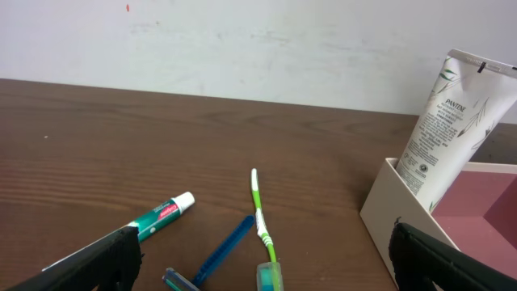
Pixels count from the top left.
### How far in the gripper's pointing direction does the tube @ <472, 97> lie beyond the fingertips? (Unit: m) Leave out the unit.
0.141

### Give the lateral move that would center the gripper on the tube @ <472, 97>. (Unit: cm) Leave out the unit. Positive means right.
17.7

